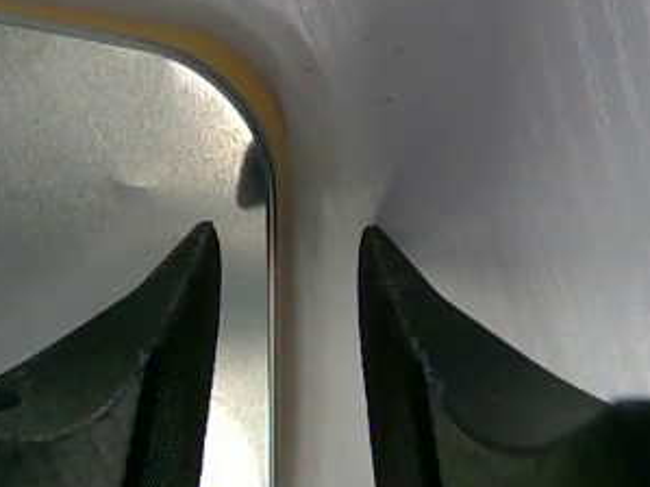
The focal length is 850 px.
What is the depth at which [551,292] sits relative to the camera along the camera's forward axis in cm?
14.6

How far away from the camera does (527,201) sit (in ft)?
0.451

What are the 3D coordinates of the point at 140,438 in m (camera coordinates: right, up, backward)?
(-0.016, -0.017, -0.075)

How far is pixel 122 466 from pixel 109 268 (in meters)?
0.114

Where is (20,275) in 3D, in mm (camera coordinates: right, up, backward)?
(-67, -7, -187)

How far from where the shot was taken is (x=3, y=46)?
15.1 centimetres

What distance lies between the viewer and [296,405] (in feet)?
0.601

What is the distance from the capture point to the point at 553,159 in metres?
0.131

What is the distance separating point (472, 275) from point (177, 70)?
2.43 inches

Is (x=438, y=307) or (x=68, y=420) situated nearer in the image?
(x=68, y=420)

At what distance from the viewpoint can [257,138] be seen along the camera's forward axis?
0.144m

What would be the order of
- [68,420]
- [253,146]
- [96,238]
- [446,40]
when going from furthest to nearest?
[96,238] > [253,146] > [446,40] > [68,420]

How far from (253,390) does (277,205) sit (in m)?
0.052

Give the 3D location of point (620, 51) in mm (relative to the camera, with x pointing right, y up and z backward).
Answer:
(42, 27, -118)

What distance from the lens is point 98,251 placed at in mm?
175

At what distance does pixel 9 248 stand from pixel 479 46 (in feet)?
0.368

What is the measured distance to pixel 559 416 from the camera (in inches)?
2.93

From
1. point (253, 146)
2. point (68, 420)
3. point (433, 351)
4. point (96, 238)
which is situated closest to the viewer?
point (68, 420)

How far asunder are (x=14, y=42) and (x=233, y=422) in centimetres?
9.4

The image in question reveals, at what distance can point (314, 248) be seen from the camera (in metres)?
0.157

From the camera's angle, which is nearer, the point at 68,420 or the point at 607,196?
the point at 68,420

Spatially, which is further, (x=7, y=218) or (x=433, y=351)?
(x=7, y=218)

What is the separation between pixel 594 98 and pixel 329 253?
55 mm
